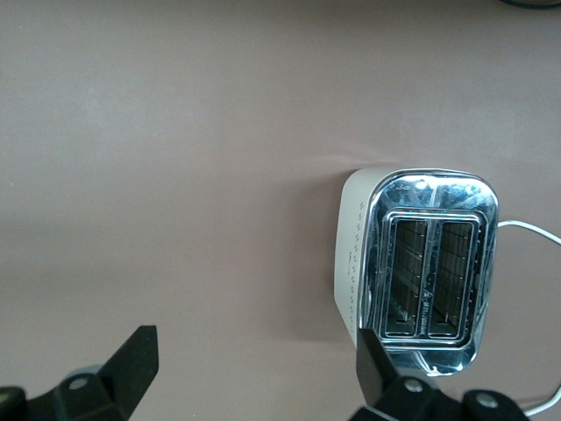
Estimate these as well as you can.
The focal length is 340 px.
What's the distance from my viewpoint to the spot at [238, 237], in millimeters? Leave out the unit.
556
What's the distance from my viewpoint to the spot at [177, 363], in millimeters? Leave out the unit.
585
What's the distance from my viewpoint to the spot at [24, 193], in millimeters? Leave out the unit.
536
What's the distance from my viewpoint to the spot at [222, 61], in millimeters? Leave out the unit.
516
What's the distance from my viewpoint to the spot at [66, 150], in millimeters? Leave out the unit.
528
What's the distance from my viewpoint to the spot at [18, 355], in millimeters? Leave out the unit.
575
